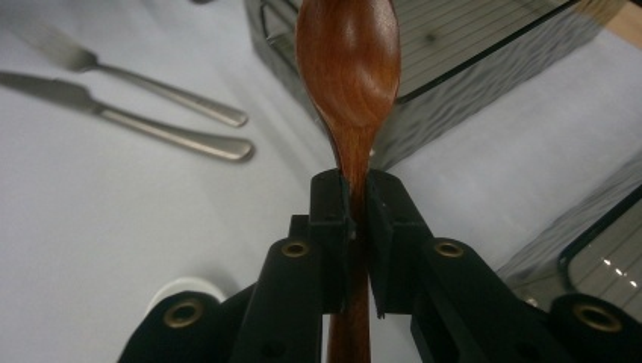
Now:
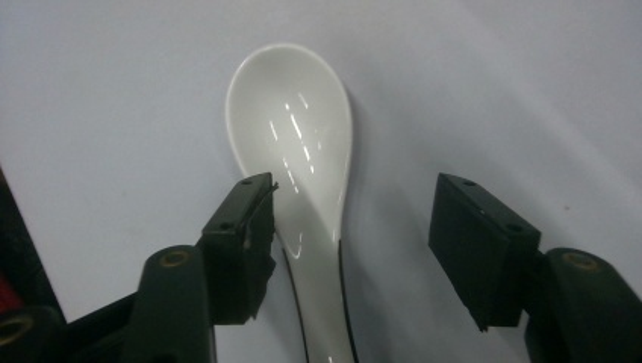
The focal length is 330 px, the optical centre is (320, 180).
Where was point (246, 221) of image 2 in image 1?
on the gripper
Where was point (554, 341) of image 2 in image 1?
on the gripper
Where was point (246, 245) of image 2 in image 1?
on the gripper
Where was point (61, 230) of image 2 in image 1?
out of view
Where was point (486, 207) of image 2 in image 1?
on the gripper
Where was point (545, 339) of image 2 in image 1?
on the gripper
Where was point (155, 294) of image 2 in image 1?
on the gripper
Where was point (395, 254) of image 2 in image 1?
out of view
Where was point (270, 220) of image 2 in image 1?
on the gripper
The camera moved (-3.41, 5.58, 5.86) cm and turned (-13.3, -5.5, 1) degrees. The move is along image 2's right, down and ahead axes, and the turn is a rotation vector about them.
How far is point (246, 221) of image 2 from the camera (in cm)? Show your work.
In image 1: it moves with the camera, so can't triangulate
Depth by eye ≈ 7.2 cm
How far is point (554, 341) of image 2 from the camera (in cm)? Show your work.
In image 1: it moves with the camera, so can't triangulate
Depth by eye ≈ 5.7 cm
